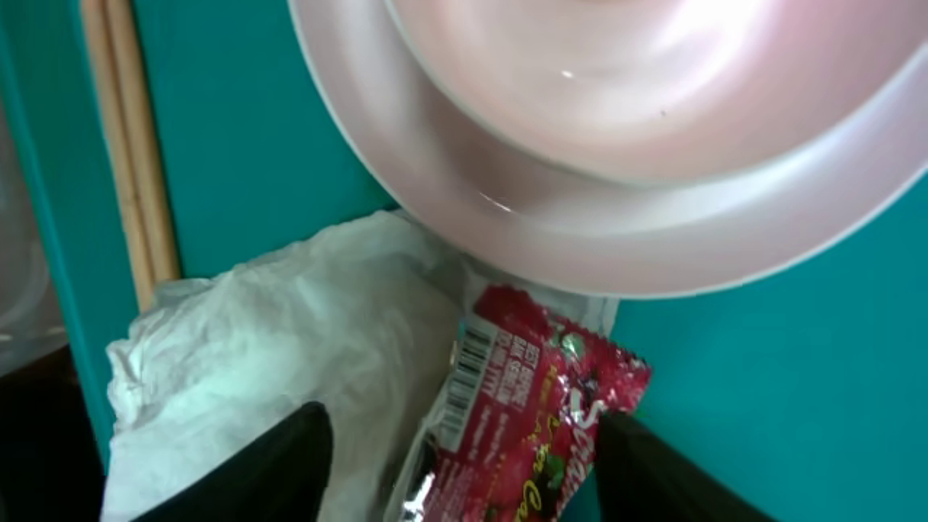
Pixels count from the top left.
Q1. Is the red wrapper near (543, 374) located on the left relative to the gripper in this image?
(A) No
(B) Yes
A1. A

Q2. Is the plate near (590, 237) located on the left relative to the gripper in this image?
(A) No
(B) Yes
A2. A

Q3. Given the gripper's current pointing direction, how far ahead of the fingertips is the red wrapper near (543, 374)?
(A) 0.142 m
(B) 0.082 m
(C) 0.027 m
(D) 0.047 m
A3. C

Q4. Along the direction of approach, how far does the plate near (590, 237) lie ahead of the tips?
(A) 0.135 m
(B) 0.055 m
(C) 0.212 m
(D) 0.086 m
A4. B

